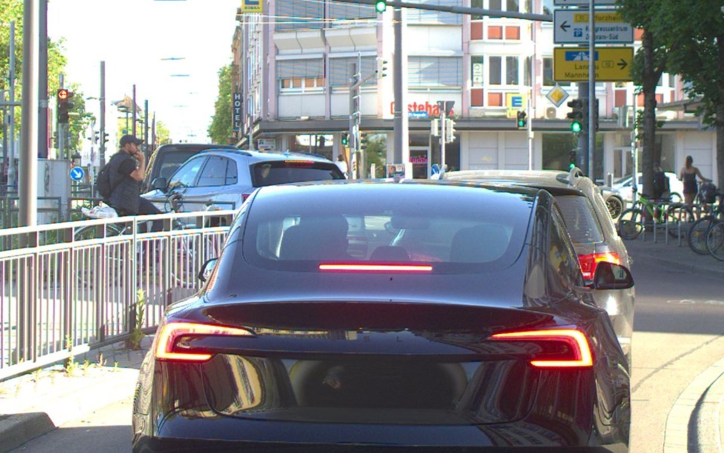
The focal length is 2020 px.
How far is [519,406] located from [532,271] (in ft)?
2.08

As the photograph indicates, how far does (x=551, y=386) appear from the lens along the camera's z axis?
271 inches

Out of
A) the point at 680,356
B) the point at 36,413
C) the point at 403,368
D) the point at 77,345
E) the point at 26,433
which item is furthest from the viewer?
the point at 680,356

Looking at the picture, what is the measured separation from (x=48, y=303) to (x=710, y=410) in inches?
164

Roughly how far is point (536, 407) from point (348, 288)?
75 centimetres

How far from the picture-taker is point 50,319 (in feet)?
40.6

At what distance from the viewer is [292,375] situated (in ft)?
22.8

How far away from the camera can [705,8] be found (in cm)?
3307

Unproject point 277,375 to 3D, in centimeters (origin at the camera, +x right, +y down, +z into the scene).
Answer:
(-29, 51, 697)

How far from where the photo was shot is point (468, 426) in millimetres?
6817

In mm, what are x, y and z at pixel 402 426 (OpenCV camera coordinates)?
(136, 667, 6847)

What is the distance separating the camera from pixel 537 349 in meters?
6.91

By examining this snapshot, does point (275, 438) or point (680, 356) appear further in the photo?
point (680, 356)

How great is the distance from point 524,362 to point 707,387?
24.0 feet

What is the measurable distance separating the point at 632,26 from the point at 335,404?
43001 millimetres

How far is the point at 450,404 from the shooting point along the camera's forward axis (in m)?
6.83

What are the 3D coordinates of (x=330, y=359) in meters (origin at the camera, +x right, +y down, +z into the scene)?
(-0.11, 0.45, 6.91)

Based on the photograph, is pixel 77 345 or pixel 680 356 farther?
pixel 680 356

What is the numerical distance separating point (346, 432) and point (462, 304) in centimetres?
59

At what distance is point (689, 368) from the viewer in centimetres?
1504

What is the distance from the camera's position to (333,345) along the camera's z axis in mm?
6902

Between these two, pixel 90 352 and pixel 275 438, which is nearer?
pixel 275 438

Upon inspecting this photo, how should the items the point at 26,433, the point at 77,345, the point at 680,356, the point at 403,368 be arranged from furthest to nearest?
the point at 680,356 → the point at 77,345 → the point at 26,433 → the point at 403,368
